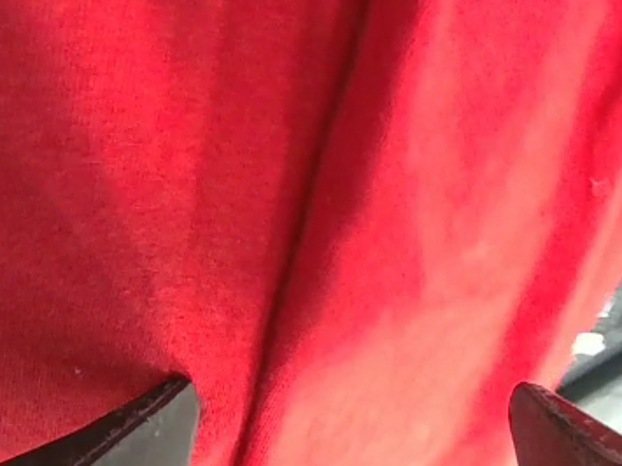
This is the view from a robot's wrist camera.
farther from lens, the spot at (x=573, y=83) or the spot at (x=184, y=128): the spot at (x=573, y=83)
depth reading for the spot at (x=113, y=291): 12.4 centimetres
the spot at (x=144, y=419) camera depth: 11.9 centimetres
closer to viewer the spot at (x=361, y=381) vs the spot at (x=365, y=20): the spot at (x=365, y=20)
